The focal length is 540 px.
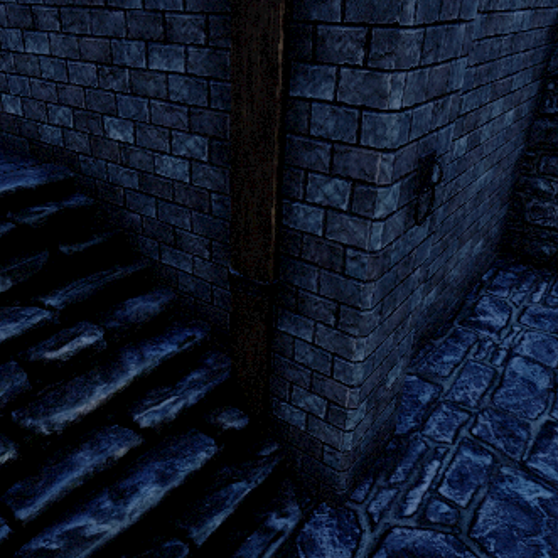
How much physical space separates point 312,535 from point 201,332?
1670mm

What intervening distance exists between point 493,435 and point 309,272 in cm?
257

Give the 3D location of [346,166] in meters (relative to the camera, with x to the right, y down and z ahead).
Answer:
(0.34, -0.60, 2.87)

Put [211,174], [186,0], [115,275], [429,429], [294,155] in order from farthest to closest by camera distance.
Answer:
[429,429], [115,275], [211,174], [186,0], [294,155]

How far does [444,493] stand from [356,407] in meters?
1.24

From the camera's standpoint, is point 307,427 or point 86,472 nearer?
point 86,472

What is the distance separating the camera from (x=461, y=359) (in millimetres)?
5666

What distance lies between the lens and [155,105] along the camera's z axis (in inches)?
148

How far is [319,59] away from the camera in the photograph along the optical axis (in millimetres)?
2732

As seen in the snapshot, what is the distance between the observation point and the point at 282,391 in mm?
3826

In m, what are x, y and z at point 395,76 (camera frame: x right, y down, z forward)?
(0.53, -0.95, 2.56)

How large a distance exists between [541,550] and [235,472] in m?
2.13

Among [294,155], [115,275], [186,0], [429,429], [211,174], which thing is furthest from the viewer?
[429,429]

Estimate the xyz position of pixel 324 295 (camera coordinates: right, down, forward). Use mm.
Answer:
(261, 99, 3284)

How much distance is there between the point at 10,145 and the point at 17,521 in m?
3.61

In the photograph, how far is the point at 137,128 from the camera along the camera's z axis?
397cm

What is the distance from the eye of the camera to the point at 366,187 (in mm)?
2854

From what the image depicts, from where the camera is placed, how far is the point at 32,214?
418cm

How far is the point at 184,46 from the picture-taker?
3.43 meters

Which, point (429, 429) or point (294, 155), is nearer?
point (294, 155)

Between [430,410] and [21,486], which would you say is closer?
[21,486]

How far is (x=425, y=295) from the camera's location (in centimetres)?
525

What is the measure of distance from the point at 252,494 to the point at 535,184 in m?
5.60
